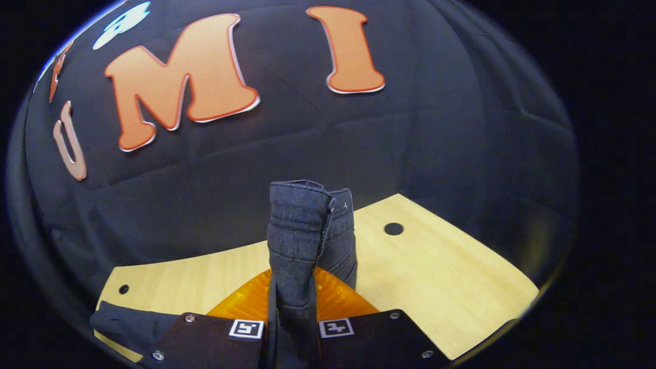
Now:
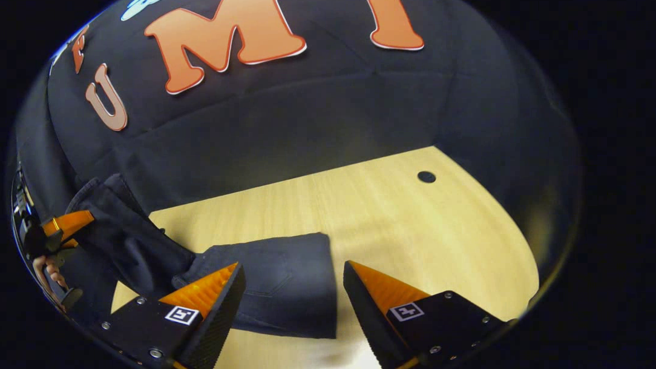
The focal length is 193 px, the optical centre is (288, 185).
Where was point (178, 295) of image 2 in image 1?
on the gripper
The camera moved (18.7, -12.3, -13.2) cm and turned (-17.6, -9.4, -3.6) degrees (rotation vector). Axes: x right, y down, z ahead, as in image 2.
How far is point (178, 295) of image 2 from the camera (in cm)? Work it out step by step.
Match in image 1: it moves with the camera, so can't triangulate
Depth by eye ≈ 8.4 cm
